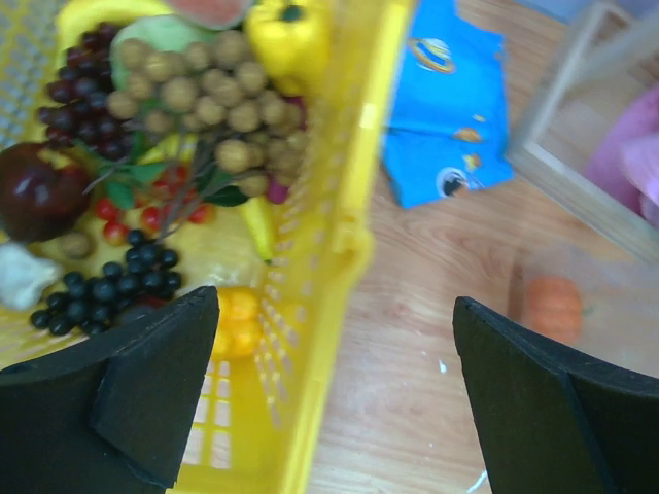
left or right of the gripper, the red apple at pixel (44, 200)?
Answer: left
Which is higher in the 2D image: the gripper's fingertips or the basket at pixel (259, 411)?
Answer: The gripper's fingertips are higher in the 2D image.
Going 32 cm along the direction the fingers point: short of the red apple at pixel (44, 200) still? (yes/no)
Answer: no
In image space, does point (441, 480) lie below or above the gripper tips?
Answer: Point (441, 480) appears below the gripper tips in the photo.
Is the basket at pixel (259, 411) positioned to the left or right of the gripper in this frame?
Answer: Left, judging by the image.
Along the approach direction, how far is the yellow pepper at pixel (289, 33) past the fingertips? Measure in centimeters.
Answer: Something like 24.5 cm.
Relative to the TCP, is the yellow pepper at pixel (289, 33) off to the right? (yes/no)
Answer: no
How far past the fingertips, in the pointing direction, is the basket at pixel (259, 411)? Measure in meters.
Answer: 0.005 m in the pointing direction.
